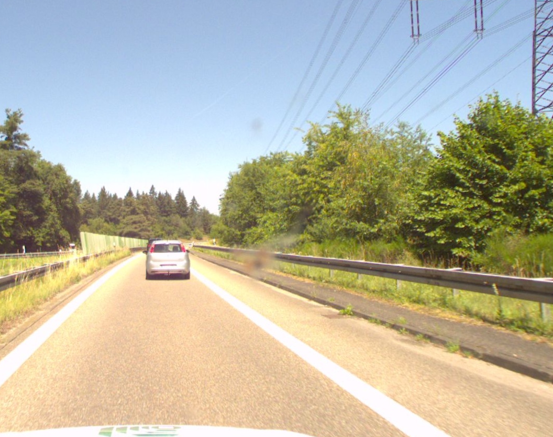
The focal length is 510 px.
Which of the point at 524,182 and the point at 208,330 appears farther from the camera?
the point at 524,182

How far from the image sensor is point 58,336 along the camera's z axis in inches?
291

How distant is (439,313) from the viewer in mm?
9415

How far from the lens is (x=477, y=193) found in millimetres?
21861

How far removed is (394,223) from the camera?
26.4 metres

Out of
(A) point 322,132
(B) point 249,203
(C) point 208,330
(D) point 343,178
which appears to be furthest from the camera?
(B) point 249,203

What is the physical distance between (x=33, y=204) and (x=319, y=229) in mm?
50667

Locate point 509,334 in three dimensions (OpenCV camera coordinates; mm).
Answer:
(2932, 1542, 7880)

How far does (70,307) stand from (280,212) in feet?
106

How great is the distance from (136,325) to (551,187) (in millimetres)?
16765

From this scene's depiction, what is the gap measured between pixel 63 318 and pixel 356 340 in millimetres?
5200

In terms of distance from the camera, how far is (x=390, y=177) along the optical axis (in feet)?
94.2

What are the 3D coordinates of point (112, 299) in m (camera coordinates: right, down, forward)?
(-4.07, 2.00, 12.09)

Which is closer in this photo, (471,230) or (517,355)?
(517,355)

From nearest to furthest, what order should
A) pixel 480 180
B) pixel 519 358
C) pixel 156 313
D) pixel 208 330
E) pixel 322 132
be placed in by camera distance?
pixel 519 358
pixel 208 330
pixel 156 313
pixel 480 180
pixel 322 132

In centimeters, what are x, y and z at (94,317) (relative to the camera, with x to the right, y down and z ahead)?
(-355, 192, 939)

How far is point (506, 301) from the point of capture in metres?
9.54

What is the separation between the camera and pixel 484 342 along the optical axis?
7.48 m

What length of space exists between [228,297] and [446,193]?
11.8 m

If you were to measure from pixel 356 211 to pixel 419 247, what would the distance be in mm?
3454

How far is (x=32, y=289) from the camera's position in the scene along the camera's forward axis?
1060 cm

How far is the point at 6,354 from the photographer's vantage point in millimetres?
6036

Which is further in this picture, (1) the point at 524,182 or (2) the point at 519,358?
(1) the point at 524,182
